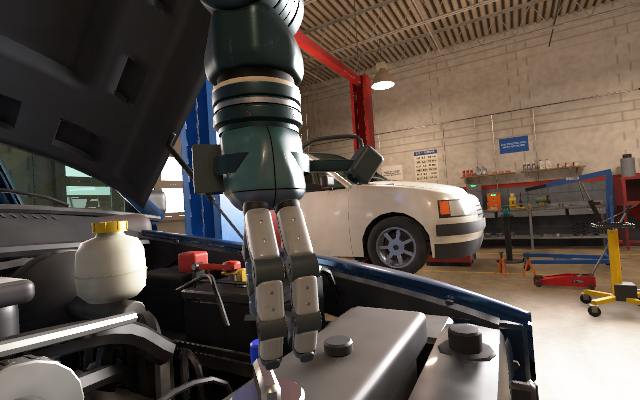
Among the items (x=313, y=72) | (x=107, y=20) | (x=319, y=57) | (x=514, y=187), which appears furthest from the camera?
(x=313, y=72)

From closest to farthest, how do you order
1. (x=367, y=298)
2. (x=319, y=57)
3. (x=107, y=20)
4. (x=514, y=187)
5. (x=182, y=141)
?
(x=367, y=298) < (x=107, y=20) < (x=182, y=141) < (x=319, y=57) < (x=514, y=187)

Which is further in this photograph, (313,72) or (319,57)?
(313,72)

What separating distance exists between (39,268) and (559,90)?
9.508m

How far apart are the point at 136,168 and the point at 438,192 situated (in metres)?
2.690

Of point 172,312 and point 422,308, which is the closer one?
point 422,308

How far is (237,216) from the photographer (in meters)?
2.006

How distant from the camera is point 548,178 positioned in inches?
306.62

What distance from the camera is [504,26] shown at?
7.992m

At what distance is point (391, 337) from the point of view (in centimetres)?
35.6

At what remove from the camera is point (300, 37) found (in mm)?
4185

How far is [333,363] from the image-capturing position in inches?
12.01

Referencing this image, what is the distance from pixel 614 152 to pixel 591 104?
1128mm

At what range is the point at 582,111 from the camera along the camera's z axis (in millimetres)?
7469

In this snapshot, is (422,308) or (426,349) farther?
(422,308)

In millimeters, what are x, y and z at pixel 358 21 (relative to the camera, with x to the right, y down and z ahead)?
(776, -3598, 6906)

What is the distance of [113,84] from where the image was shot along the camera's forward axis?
3.029ft

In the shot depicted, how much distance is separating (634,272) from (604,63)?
4875mm

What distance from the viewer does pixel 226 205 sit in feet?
6.351

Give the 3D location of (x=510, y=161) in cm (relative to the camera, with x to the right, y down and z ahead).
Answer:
(453.5, -91.7, 815.8)

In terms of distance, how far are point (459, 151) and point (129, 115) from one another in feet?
28.840

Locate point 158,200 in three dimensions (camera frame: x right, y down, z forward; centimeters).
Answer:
(-79.4, 0.2, 168.6)

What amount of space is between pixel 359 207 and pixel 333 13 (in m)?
5.119
